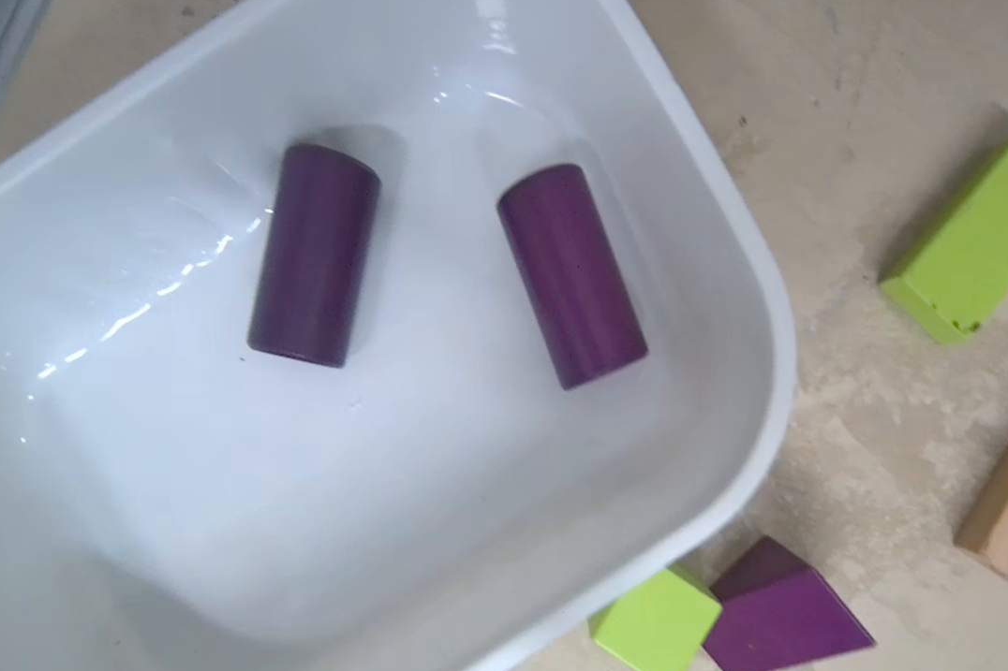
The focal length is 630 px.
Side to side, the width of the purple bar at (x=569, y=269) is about 2.7 cm.
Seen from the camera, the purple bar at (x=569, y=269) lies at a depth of 18.4 cm.
